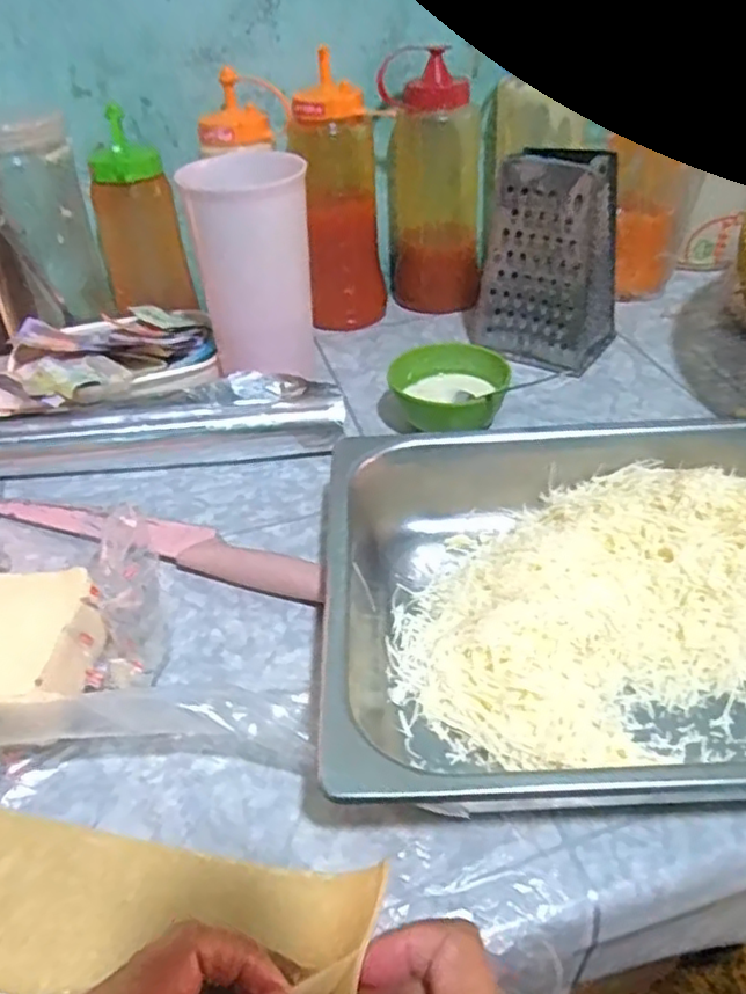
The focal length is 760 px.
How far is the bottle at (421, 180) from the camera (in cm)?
71.2
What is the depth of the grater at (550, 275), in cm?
64.6
